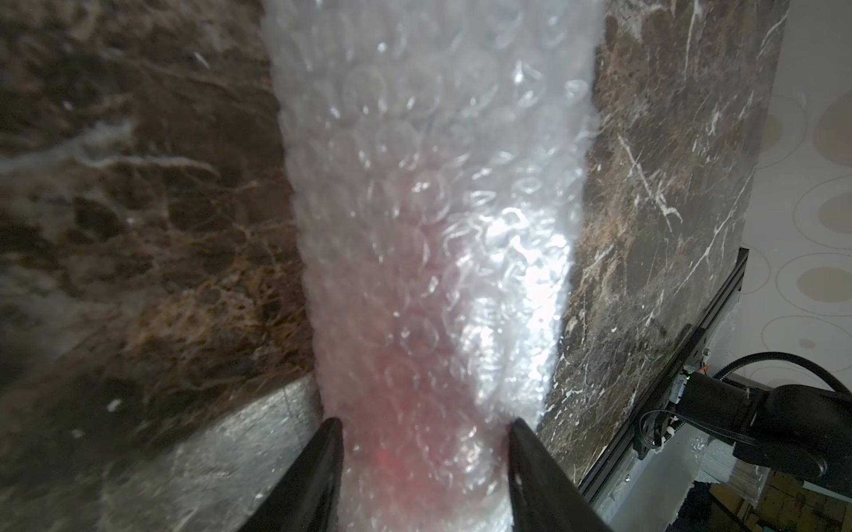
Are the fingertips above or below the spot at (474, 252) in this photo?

In the photo, the fingertips are below the spot at (474, 252).

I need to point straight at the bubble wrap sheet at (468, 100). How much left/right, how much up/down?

The sideways and vertical offset from the gripper's axis to the bubble wrap sheet is 0.010 metres to the right and 0.089 metres up.

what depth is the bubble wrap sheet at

Along the camera's viewing axis, the bubble wrap sheet is 0.063 metres out.

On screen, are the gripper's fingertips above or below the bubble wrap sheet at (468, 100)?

In the 2D image, the gripper's fingertips are below the bubble wrap sheet at (468, 100).

